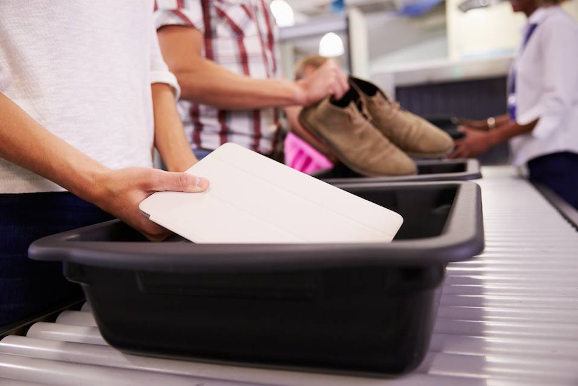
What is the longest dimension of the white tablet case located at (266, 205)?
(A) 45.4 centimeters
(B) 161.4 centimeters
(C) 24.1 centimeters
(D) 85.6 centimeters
C
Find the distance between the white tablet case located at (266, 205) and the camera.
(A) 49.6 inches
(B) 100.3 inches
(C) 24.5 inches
C
